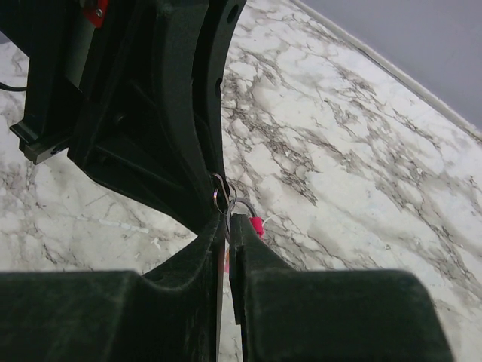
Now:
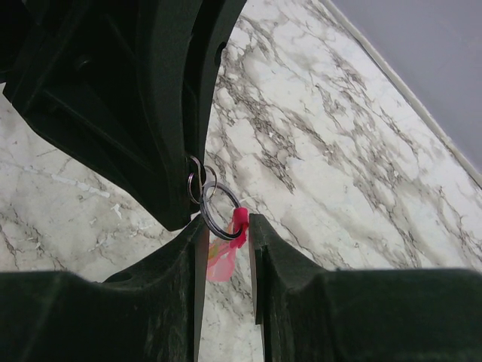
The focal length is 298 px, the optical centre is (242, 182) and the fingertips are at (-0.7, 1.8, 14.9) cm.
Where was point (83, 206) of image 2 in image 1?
[127, 243]
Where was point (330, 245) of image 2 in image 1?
[361, 250]
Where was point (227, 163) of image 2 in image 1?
[249, 186]
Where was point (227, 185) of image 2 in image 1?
[249, 202]
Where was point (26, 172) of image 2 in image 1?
[79, 220]
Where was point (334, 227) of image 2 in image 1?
[362, 232]
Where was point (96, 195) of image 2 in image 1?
[137, 232]
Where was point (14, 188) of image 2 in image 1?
[71, 236]
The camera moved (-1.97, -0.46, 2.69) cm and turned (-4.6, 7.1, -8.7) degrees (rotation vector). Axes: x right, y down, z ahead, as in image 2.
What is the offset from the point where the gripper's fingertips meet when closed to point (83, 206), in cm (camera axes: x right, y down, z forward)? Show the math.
In image 1: (127, 243)
Lens distortion: small
Corrected for the turn = (127, 243) rotated by (4.6, -7.1, 8.7) degrees = (77, 200)
Shift in x = 77 - 83 = -6 px, too small to triangulate
Depth ~ 30.4 cm
Right of the camera ~ -16.4 cm
Down from the camera ~ 2.5 cm
Offset = (right, down, depth) - fingertips = (-16.4, 2.5, 30.4) - (-0.7, 1.8, 14.9) = (-15.7, 0.7, 15.5) cm
Between the fingers? no
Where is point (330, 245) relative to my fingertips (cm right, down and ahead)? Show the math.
In image 1: (361, 250)
Lens distortion: small
Corrected for the turn = (361, 250) rotated by (4.6, -7.1, 8.7) degrees = (309, 237)
Shift in x = 309 - 330 = -21 px
Pixels from centre = 309 - 242 = 67 px
Depth = (focal length * move right - pixels from centre * move ahead) / shift = (298 * (-1.97) - 67 * 2.69) / (-21) = (-587.06 - 180.23) / (-21) = -767.29 / (-21) = 36.5 cm
Right of the camera = (x - centre x) * depth / focal length = (330 - 242) * 36.5 / 298 = 10.8 cm
Down from the camera = (y - centre y) * depth / focal length = (245 - 182) * 36.5 / 298 = 7.7 cm
Offset = (right, down, depth) - fingertips = (10.8, 7.7, 36.5) - (-0.7, 1.8, 14.9) = (11.5, 5.9, 21.6) cm
Between the fingers? no
